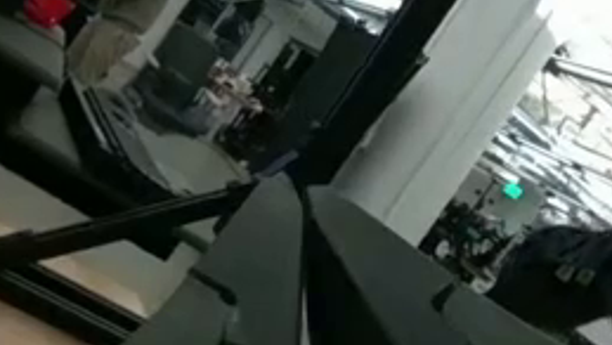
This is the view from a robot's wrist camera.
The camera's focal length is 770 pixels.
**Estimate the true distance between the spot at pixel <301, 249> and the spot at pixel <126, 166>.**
About 98.7 cm, straight-line.

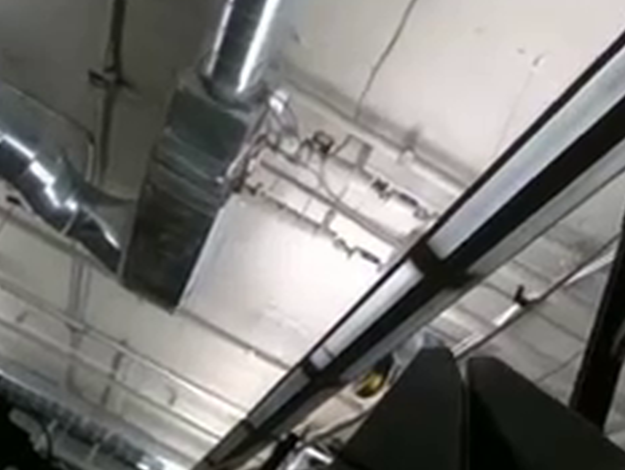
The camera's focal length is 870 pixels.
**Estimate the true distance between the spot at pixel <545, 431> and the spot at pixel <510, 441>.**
About 0.4 cm, straight-line.

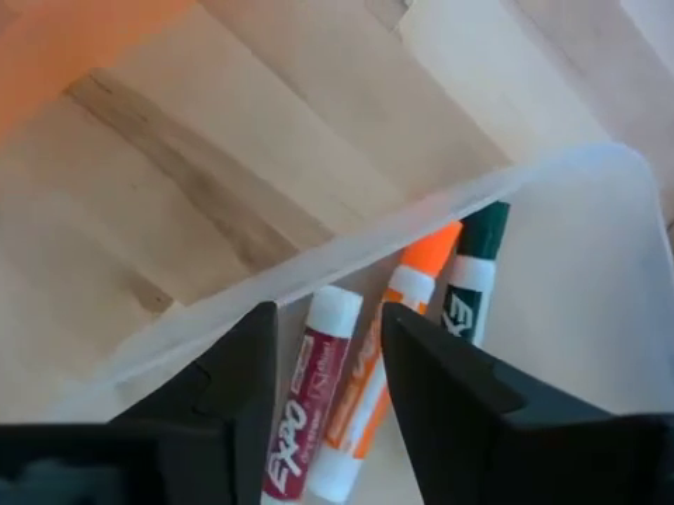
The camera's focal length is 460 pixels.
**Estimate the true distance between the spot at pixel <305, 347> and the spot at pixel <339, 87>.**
About 9.9 cm, straight-line.

